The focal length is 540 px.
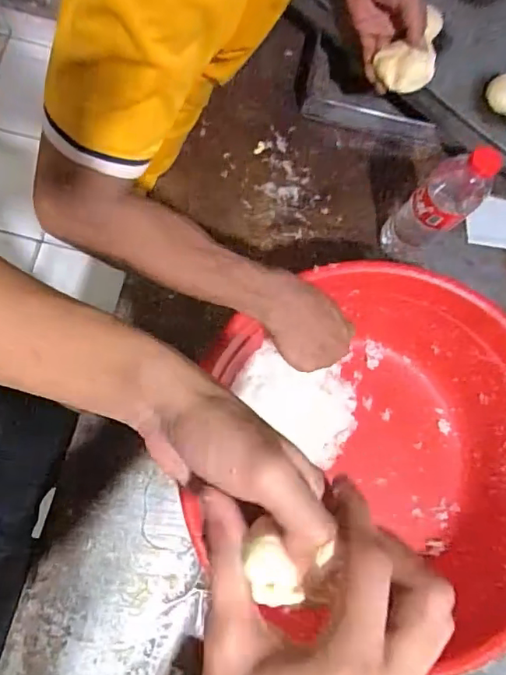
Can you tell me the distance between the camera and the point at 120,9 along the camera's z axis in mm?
347

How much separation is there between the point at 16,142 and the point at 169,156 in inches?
43.42

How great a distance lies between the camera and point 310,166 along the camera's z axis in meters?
0.81

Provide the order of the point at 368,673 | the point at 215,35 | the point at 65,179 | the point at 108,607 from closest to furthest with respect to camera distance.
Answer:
the point at 368,673
the point at 215,35
the point at 65,179
the point at 108,607

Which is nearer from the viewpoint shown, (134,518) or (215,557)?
(215,557)

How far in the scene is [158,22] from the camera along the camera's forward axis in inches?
13.87

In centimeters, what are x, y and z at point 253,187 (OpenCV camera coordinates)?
(-0.4, -22.0, 79.6)

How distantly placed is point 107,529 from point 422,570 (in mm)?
504

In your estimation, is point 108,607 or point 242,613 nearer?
point 242,613

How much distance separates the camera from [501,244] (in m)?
0.83

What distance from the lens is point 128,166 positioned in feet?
1.48

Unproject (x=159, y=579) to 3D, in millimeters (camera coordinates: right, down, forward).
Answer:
(-120, 301, 668)

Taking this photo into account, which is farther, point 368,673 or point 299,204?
point 299,204

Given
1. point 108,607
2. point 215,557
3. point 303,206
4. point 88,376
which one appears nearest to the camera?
point 215,557

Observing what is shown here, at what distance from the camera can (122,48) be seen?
367 mm

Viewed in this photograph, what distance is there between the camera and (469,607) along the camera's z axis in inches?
23.97

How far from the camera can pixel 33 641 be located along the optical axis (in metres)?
0.64

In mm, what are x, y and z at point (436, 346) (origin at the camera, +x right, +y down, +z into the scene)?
(231, 12, 722)

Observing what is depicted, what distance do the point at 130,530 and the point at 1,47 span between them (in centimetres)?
167.5

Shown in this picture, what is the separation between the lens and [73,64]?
15.08 inches

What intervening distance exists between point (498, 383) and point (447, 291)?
0.14 m

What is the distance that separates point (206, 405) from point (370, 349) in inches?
20.10

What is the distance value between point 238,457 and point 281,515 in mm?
33
